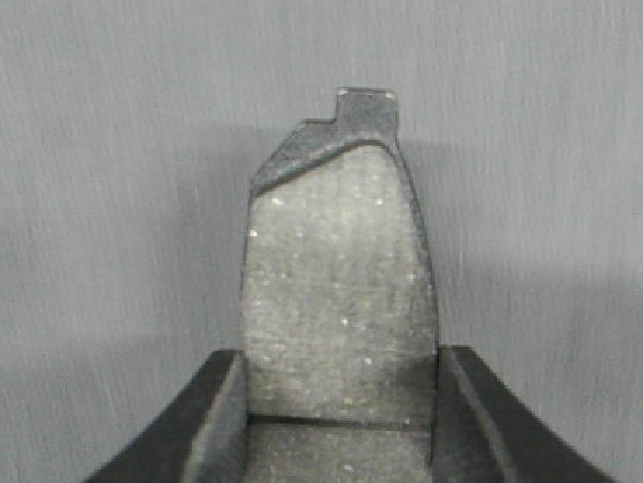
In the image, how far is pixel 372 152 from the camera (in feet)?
0.376

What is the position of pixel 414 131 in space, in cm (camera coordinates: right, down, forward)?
(2.0, -2.4, 15.0)

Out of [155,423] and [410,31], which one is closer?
[155,423]

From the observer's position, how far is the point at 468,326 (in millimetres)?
157

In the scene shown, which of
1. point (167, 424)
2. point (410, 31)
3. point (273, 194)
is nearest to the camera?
point (167, 424)

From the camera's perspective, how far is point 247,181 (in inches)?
6.07

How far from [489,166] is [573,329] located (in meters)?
0.042

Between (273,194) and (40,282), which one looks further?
(40,282)

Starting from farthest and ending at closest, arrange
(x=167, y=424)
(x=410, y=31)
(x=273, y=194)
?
(x=410, y=31), (x=273, y=194), (x=167, y=424)

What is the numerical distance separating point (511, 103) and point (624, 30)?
2.9cm

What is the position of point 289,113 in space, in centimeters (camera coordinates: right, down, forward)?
(-0.7, -2.8, 15.2)

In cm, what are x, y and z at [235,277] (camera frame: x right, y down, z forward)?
(-1.9, 0.8, 15.7)

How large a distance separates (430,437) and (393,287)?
27 mm

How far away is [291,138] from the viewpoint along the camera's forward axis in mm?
119

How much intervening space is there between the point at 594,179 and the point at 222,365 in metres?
0.095

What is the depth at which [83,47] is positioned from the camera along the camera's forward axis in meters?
0.151

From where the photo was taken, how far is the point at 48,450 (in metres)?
0.162

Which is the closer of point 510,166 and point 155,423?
point 155,423

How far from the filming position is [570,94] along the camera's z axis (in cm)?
15.1

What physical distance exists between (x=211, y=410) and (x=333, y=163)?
44 mm

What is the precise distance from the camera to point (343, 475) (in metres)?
0.119

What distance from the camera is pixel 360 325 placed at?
11.5cm

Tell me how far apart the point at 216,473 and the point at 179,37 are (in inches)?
3.78
